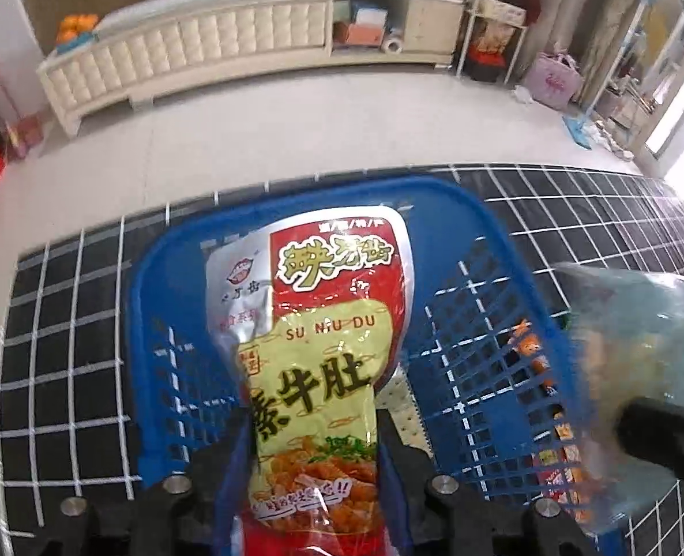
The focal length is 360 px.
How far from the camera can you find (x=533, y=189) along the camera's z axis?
373 millimetres

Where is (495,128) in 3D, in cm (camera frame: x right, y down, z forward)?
(60.1, -59.5, 120.7)

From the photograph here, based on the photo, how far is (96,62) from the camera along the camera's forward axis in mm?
878

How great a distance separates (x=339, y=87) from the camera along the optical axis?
1.233m

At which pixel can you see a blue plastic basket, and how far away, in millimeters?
(166, 261), 142 millimeters

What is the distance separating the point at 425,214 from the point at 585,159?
1560 mm

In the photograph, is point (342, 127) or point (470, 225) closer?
point (470, 225)

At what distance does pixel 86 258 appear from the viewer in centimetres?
27.9

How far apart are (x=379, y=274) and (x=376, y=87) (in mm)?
1378

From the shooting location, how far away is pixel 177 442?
113 mm

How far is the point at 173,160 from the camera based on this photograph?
98.4 centimetres

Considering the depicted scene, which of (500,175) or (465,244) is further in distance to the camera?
(500,175)

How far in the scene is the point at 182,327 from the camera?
0.158 metres

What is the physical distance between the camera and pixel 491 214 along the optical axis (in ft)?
0.536

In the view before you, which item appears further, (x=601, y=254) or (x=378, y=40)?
(x=378, y=40)

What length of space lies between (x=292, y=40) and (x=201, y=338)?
136.3cm

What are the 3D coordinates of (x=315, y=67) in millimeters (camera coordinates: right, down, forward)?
(-89, -902, 1315)

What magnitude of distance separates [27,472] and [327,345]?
29.4 cm
